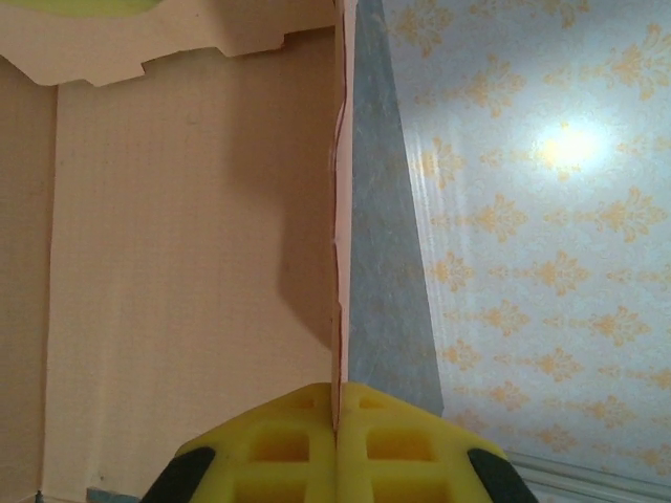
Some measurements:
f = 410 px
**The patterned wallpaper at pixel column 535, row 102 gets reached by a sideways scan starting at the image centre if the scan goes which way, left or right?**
Right.

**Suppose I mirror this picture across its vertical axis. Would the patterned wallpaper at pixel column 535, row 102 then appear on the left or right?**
Left.

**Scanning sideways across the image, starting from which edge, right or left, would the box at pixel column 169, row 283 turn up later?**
Right.

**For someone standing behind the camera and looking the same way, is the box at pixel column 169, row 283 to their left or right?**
Left.

